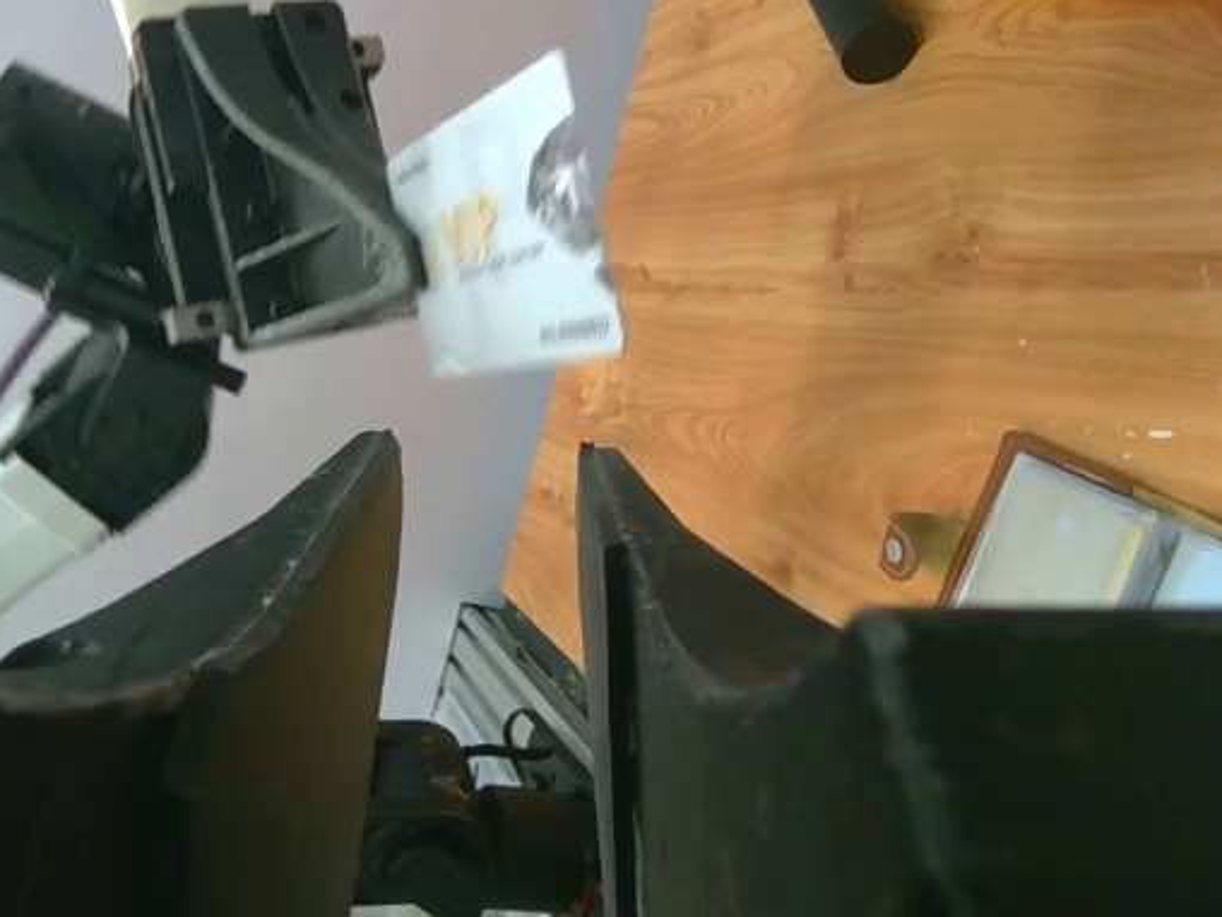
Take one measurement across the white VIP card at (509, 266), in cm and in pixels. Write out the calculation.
Real span: about 5.4 cm
Edge pixels: (474, 103), (530, 364)
Span in pixels = sqrt((530 - 474)^2 + (364 - 103)^2) = 267 px
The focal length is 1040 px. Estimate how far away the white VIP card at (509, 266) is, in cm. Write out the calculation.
Distance from the camera = focal length * real span / span in pixels = 1040 * 5.4 / 267 = 21.0 cm
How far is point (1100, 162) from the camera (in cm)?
37.6
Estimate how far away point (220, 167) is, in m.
0.295
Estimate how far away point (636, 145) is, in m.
0.782
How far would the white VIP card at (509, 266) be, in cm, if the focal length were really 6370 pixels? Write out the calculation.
Distance from the camera = focal length * real span / span in pixels = 6370 * 5.4 / 267 = 128.8 cm
